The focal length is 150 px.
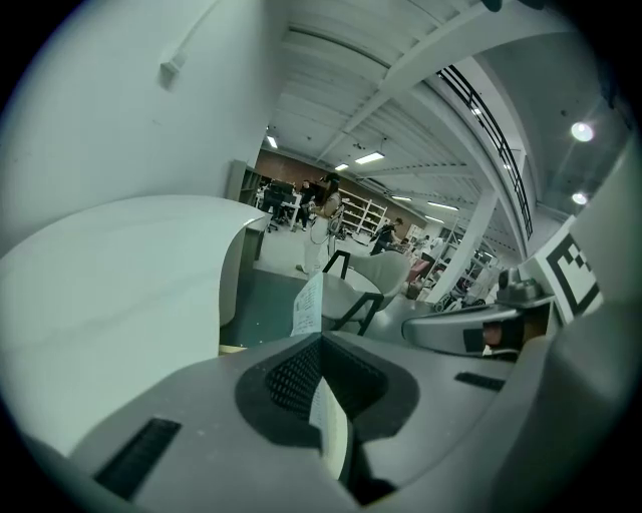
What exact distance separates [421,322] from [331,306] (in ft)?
2.326

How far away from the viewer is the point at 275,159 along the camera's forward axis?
15.198 ft

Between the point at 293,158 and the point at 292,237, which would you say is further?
the point at 293,158

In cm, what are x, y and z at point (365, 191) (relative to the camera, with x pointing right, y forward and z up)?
(152.9, 466.2, 222.0)

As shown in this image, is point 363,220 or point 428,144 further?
point 363,220

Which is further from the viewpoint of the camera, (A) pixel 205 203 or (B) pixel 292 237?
(B) pixel 292 237

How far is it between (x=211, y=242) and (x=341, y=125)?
141.00 inches

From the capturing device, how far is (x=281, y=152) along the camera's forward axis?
4.532 metres

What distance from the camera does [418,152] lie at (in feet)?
7.909

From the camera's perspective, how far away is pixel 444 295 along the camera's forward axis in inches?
88.05

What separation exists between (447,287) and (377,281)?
226.7 centimetres

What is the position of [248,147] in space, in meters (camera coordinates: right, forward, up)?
(-0.824, 1.429, 1.290)

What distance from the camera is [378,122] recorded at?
2.028 metres

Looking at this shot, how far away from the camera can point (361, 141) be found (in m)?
2.969

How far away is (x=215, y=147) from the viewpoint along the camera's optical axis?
2.699 ft

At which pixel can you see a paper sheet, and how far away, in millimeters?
(308, 306), 134 millimeters

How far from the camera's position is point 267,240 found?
9.911 ft

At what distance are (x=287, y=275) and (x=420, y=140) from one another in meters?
3.281
